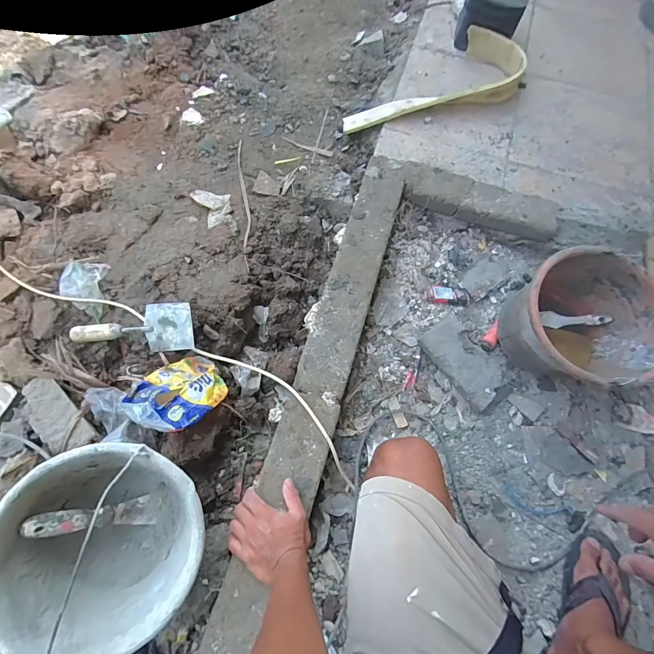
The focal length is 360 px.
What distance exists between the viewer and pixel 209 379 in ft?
2.353

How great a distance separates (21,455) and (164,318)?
1.095 feet

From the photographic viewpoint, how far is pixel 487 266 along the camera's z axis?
897 mm

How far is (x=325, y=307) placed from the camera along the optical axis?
740 mm

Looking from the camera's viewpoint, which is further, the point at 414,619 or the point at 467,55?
the point at 467,55

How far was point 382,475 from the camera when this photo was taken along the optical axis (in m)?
0.532

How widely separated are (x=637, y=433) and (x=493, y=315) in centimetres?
37.9

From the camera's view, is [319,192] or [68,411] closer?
[68,411]

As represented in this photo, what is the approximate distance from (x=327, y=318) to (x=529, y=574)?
1.961ft

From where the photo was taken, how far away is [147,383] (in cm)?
68.5

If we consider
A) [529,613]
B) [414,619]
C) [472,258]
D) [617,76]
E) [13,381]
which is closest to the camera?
[414,619]

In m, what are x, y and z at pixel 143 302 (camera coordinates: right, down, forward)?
(-0.392, -0.053, 0.780)

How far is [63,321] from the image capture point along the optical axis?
0.800 m

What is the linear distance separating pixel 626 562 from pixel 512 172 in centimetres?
93.0

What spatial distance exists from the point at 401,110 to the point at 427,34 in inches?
16.05

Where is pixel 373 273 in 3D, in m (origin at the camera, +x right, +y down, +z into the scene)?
(0.100, -0.115, 0.776)

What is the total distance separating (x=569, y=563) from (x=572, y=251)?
573mm

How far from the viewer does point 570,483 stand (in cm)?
73.7

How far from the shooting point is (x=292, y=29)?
4.097 ft

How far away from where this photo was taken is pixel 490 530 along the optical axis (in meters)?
0.689

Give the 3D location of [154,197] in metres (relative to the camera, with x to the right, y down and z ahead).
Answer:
(-0.439, -0.330, 0.925)

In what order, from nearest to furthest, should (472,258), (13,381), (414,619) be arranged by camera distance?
(414,619) → (13,381) → (472,258)

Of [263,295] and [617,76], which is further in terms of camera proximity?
[617,76]
